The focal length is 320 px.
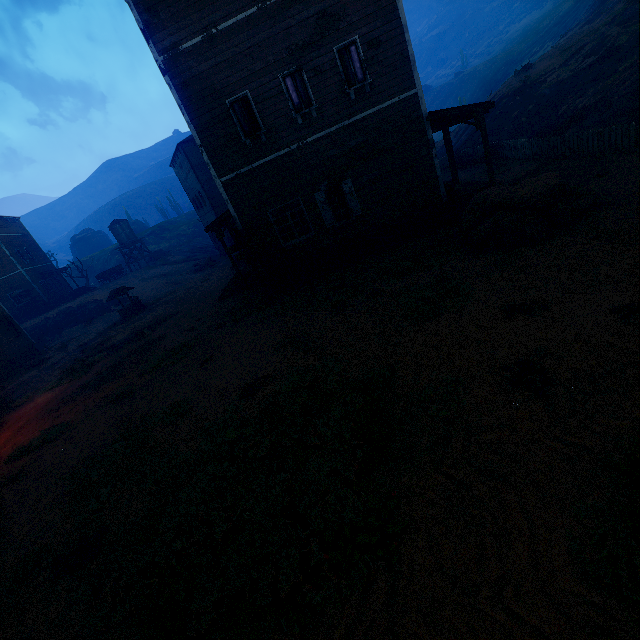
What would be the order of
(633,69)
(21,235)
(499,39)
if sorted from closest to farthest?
(633,69) → (21,235) → (499,39)

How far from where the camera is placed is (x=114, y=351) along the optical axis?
17.0 meters

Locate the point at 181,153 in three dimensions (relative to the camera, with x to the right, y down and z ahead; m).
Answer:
(-13.12, -15.77, 30.31)

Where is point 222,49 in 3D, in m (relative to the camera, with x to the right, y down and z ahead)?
(-3.22, -8.94, 10.58)

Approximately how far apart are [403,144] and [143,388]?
12.7 metres

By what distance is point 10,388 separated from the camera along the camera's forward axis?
63.6ft

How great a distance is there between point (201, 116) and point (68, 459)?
11526 millimetres

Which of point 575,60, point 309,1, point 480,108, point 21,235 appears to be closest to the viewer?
point 309,1

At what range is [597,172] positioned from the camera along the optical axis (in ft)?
38.0

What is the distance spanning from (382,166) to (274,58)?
5.08m

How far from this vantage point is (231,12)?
33.5 feet

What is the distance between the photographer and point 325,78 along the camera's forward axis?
11.0 meters

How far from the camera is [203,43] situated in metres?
10.5

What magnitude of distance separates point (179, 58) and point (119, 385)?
11.6m

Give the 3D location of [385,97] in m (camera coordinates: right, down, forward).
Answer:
(2.30, -7.82, 11.25)

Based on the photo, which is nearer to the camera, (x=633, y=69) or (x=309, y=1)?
(x=309, y=1)

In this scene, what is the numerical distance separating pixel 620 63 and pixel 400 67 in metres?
16.7

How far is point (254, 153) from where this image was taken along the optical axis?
11.8 meters

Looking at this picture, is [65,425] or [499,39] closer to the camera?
[65,425]

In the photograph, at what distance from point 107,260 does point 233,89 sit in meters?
57.7

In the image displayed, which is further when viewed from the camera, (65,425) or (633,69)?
(633,69)

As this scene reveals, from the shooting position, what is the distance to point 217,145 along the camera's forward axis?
11672mm

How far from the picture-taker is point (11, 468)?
9.31 meters
